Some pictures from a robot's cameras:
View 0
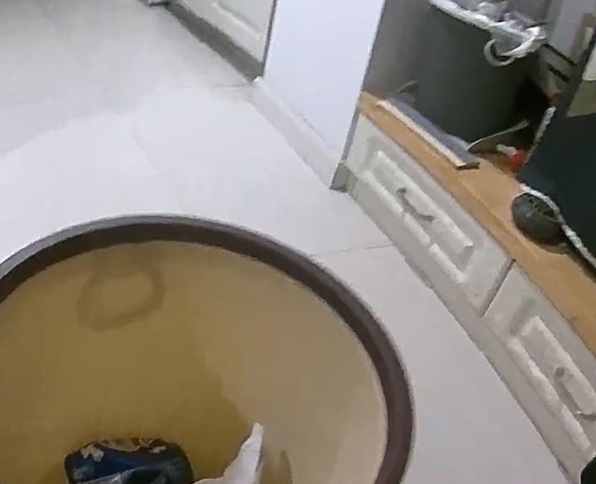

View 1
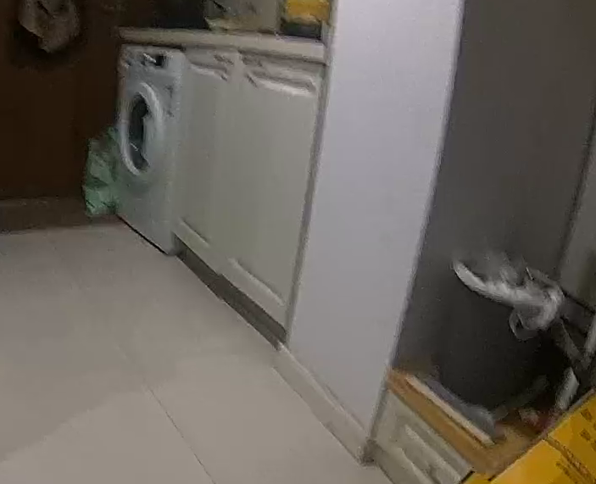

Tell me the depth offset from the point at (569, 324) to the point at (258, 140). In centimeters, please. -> roughly 55 centimetres
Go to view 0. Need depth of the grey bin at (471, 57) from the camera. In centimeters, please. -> roughly 119 centimetres
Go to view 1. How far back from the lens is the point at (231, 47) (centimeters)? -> roughly 200 centimetres
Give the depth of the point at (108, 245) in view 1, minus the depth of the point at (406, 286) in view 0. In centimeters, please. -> 131 centimetres
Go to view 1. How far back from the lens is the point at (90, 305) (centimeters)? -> roughly 204 centimetres
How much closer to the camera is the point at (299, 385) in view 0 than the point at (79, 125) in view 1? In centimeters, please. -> 257 centimetres
